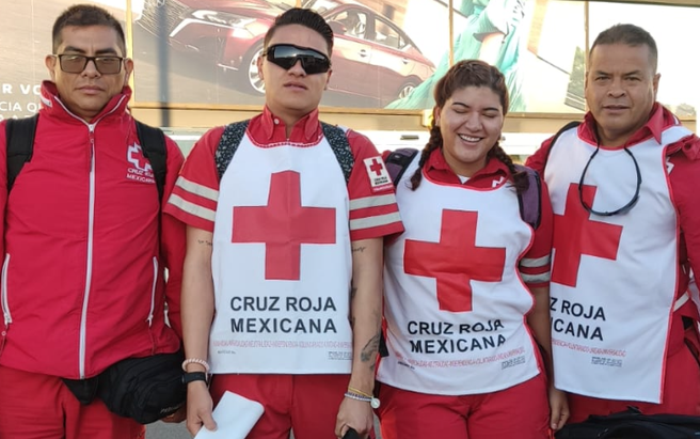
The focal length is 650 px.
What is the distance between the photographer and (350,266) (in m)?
2.07

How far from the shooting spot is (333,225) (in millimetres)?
2040

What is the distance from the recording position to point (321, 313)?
2022 mm

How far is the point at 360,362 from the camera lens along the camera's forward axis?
2.01 meters

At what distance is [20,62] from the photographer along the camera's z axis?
7646mm

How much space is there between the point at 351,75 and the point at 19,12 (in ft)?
13.3

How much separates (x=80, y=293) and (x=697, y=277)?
203 cm

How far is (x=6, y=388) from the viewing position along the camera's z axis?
6.71ft

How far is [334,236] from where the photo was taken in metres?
2.04

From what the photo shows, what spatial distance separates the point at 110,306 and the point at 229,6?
678 centimetres

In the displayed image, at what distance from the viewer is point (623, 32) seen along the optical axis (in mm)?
2253

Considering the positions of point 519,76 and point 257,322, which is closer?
point 257,322

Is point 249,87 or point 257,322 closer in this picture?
point 257,322

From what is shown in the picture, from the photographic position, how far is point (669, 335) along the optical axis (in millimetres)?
2232

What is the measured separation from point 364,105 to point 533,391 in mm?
6971

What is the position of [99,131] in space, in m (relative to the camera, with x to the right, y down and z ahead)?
(-0.83, -0.29, 2.15)

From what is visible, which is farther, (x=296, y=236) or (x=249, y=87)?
(x=249, y=87)

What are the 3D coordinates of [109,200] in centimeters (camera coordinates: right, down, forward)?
(-77, -6, 209)

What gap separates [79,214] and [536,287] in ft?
5.15

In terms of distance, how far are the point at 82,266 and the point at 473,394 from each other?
4.30 feet

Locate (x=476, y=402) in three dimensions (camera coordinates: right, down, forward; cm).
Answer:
(42, 60, 215)
